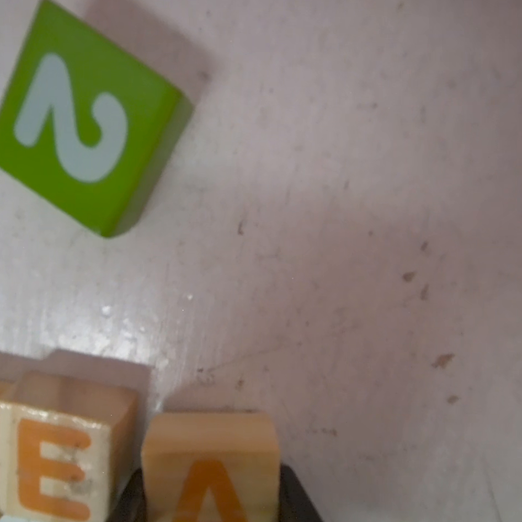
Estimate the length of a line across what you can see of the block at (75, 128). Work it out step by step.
Physical size: about 3.1 cm
Opposite edges: (34, 190), (127, 53)
Apparent size = sqrt((127 - 34)^2 + (190 - 53)^2) = 166 px
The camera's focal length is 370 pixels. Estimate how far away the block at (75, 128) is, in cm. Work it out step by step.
Depth = focal length * physical size / apparent size = 370 * 3.1 / 166 = 6.9 cm
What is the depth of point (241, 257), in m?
0.088
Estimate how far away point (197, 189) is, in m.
0.086
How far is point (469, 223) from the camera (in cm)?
8.1
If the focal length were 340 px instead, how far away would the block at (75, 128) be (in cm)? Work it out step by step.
Depth = focal length * physical size / apparent size = 340 * 3.1 / 166 = 6.3 cm
